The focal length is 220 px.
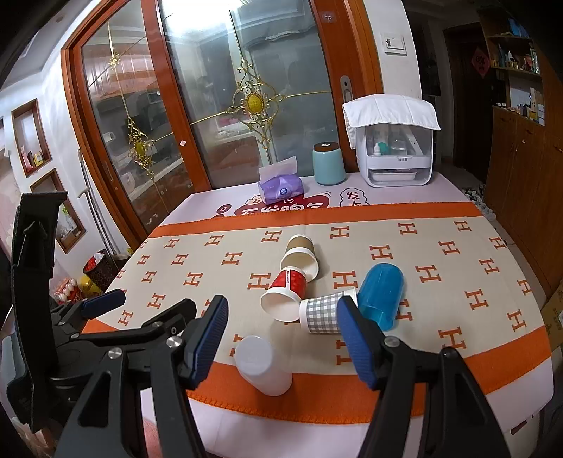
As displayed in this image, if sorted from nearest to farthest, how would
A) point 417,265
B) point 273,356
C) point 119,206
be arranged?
point 273,356 < point 417,265 < point 119,206

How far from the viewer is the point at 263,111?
2.347ft

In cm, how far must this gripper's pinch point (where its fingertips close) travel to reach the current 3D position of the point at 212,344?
5.3

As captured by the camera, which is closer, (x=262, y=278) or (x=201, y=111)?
(x=262, y=278)

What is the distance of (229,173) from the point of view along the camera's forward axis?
2.994 feet

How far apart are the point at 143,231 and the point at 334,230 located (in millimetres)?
1339

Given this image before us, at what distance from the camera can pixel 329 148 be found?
25.84 inches

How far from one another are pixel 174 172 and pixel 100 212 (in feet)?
2.40

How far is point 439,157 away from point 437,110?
2.374 ft

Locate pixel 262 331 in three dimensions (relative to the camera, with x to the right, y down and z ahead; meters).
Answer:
(-0.033, 0.151, 0.343)

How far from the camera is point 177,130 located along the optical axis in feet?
2.52

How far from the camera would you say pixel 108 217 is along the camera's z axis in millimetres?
1168

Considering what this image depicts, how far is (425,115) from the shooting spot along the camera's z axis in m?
0.45

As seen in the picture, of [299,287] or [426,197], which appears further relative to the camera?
[426,197]

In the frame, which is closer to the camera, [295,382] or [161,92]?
[295,382]

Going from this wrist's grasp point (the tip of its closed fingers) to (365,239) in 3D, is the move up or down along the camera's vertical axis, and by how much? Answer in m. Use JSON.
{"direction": "up", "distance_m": 0.043}

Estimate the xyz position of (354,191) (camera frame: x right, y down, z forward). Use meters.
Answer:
(0.233, -0.166, 0.655)

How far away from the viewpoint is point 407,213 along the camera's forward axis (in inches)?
19.83

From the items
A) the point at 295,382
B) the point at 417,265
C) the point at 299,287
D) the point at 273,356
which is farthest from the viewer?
the point at 417,265

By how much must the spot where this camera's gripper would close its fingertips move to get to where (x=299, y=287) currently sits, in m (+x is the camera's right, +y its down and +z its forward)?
(0.026, 0.036, 0.212)

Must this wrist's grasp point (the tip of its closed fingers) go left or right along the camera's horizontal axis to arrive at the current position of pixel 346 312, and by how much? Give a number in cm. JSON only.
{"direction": "right", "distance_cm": 3.2}

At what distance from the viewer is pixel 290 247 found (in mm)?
414

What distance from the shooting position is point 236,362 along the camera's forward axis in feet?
0.72

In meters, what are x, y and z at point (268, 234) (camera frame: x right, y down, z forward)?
(-0.035, -0.021, 0.559)

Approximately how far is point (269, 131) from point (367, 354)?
0.86 metres

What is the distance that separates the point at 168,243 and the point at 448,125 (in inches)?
140.55

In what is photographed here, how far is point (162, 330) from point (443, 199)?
73.1cm
